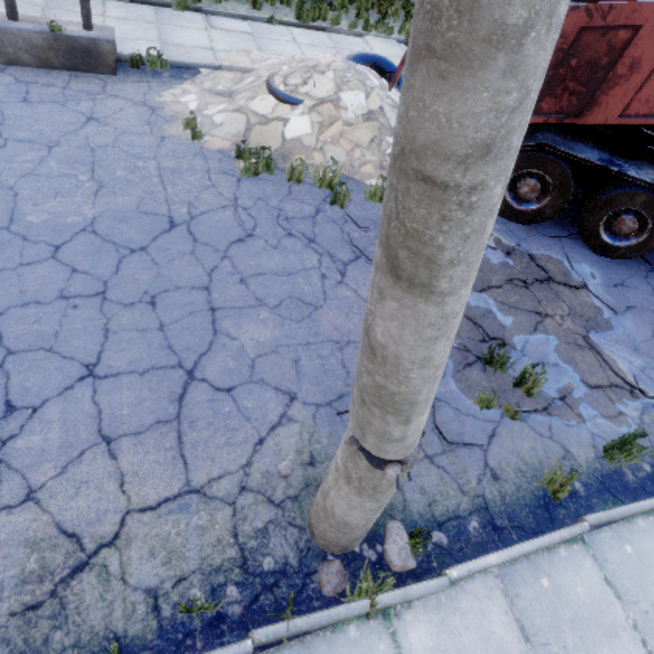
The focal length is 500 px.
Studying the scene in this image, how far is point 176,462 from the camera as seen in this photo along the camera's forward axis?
14.3 ft

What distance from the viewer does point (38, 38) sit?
748 centimetres

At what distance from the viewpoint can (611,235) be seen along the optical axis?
7489 millimetres

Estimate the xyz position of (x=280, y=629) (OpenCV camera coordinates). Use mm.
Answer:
(-287, 1990, 3646)

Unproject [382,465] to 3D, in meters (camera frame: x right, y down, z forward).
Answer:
(0.36, 0.82, 3.14)

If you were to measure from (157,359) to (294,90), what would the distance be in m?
5.04

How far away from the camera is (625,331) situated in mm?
6500

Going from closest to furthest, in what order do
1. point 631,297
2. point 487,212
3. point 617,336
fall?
point 487,212, point 617,336, point 631,297

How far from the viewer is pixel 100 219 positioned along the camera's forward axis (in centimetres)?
596

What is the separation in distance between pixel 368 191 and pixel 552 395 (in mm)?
3715

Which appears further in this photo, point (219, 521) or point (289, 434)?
point (289, 434)

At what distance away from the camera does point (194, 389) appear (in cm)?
481

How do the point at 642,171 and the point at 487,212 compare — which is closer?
the point at 487,212

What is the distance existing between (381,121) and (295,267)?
3.31 m

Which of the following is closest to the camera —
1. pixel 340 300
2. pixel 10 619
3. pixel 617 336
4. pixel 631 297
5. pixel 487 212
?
pixel 487 212

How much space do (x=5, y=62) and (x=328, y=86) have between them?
5008 millimetres

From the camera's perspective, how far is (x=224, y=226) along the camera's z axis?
6.33m

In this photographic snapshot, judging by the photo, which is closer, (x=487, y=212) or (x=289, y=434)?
(x=487, y=212)

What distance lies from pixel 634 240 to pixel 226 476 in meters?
6.84

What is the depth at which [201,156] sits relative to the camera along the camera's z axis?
7208 mm

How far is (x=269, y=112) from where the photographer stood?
759cm

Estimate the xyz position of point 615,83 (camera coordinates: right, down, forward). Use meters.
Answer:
(3.67, -3.09, 5.70)

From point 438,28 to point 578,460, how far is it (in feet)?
16.6
